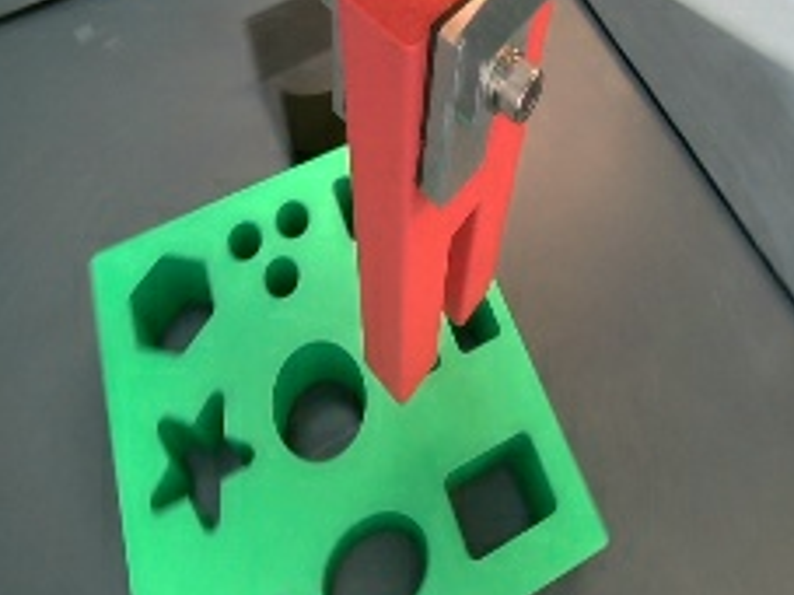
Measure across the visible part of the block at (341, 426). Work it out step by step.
Real size ≈ 22.9 cm
Opposite edges: (122, 521), (524, 347)
Apparent size = √((524 − 122)² + (521 − 347)²) = 438 px
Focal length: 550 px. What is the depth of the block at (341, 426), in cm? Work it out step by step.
Depth = focal length × real size / apparent size = 550 × 22.9 / 438 = 28.8 cm
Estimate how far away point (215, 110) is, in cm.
45.0
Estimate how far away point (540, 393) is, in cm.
30.7
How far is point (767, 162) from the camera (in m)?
0.392
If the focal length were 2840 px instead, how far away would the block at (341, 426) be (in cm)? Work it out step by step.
Depth = focal length × real size / apparent size = 2840 × 22.9 / 438 = 148.5 cm
